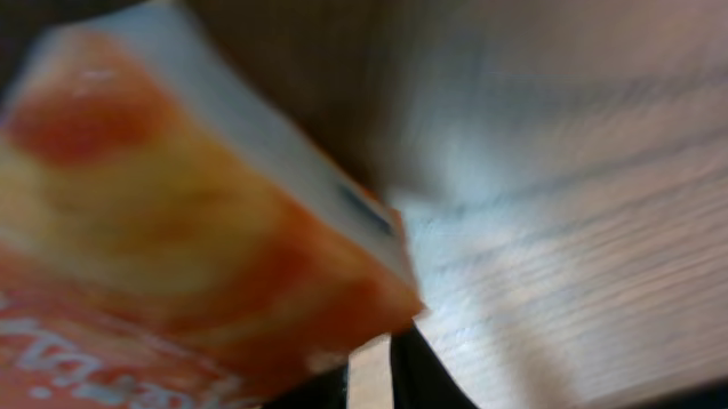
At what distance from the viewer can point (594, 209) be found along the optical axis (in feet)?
0.264

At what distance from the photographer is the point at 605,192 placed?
78mm

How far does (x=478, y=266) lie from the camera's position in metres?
0.086

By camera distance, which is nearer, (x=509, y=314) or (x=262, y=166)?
(x=262, y=166)

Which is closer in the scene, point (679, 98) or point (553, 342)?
point (679, 98)

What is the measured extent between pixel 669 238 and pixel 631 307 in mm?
25

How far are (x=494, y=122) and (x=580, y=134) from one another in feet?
0.059

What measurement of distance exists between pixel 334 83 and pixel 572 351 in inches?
4.22

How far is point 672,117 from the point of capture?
70mm

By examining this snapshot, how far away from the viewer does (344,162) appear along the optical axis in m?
0.067

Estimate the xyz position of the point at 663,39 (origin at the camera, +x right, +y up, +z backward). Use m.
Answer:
(0.050, 0.028, -0.061)

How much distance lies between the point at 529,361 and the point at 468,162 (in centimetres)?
7.7

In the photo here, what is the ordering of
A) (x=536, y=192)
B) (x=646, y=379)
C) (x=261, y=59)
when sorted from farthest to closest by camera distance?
(x=646, y=379), (x=536, y=192), (x=261, y=59)

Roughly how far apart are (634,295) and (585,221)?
0.120ft

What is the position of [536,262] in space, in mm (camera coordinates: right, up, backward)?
(41, -14, -88)

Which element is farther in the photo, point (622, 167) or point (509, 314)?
point (509, 314)

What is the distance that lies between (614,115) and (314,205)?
0.191ft

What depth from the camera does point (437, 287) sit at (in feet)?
0.290

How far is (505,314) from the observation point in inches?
3.85

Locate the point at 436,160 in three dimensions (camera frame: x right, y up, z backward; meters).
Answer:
(0.013, 0.008, -0.069)

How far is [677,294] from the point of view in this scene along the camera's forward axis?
10.2 centimetres

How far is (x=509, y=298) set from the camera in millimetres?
94

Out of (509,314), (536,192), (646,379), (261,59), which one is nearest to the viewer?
(261,59)
